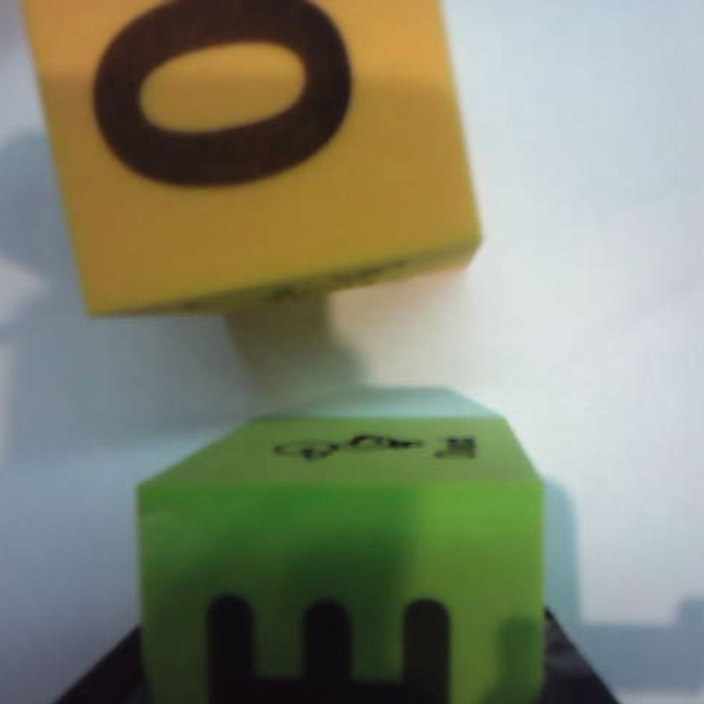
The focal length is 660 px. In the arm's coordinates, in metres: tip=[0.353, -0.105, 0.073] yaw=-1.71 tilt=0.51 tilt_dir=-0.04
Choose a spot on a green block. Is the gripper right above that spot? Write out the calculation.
Green block: at (373, 502)
Going straight down, the gripper lands at: (355, 620)
Error right in the image ~ 0.003 m
Error up in the image ~ 0.020 m
Image right, in the arm's axes = (cos(yaw), sin(yaw)) = (cos(-1.71), sin(-1.71)) = (-0.139, -0.990)
Image up, in the arm's axes = (-sin(yaw), cos(yaw)) = (0.990, -0.139)
Move = error right * image right + error up * image up = 0.003 * (-0.139, -0.990) + 0.020 * (0.990, -0.139) = (0.019, -0.006) m
Goal = tip + move = (0.353, -0.105) + (0.019, -0.006) = (0.372, -0.111) m
Distance to move = sqrt(0.019**2 + (-0.006)**2) = 0.01992 m
Lined up (within 0.02 m)? 0.01992 < 0.02, so yes
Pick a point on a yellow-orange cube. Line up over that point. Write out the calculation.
Yellow-orange cube: at (255, 150)
Going straight down, the gripper lands at: (355, 620)
Error right in the image ~ -0.012 m
Error up in the image ~ 0.062 m
Image right, in the arm's axes = (cos(yaw), sin(yaw)) = (cos(-1.71), sin(-1.71)) = (-0.139, -0.990)
Image up, in the arm's axes = (-sin(yaw), cos(yaw)) = (0.990, -0.139)
Move = error right * image right + error up * image up = -0.012 * (-0.139, -0.990) + 0.062 * (0.990, -0.139) = (0.063, 0.003) m
Goal = tip + move = (0.353, -0.105) + (0.063, 0.003) = (0.416, -0.102) m
Distance to move = sqrt(0.063**2 + 0.003**2) = 0.063 m
Lined up to begin with (within 0.02 m)? 0.063 >= 0.02, so no
